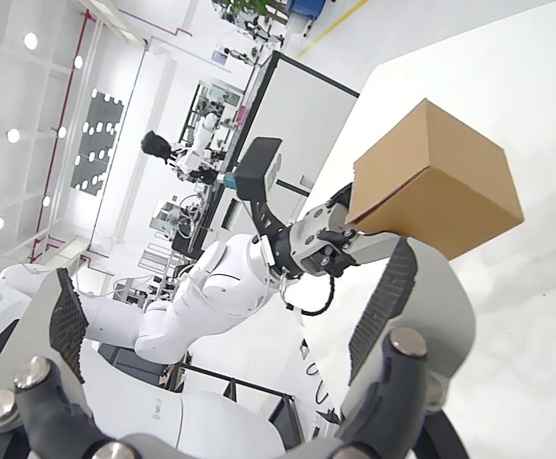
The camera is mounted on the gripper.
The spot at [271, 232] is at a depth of 0.372 meters.
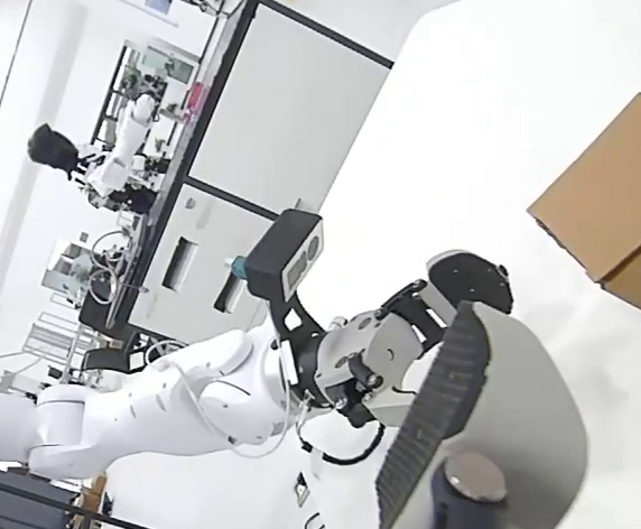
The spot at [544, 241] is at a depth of 0.467 meters.
